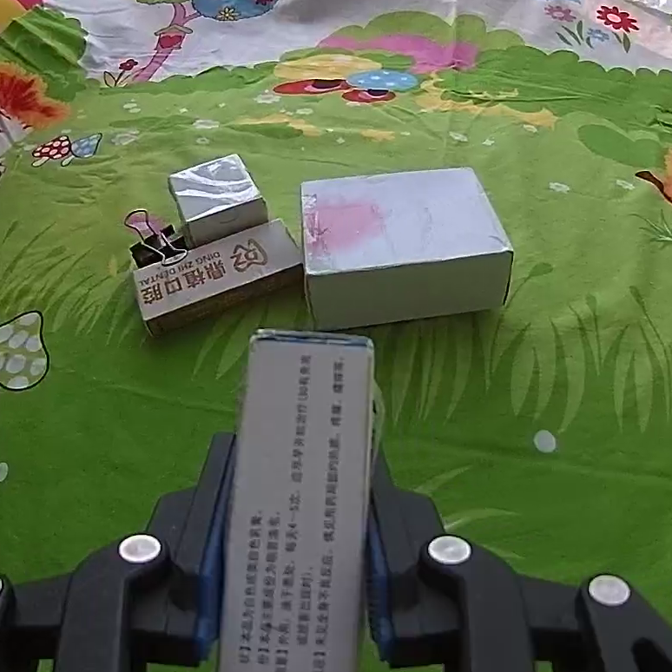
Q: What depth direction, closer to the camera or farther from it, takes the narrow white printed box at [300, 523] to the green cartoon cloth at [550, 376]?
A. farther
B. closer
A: A
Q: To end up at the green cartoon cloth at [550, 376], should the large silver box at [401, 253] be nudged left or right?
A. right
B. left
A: A
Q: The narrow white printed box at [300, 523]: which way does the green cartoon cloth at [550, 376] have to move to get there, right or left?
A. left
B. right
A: A
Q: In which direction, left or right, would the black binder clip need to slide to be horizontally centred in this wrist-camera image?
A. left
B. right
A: B
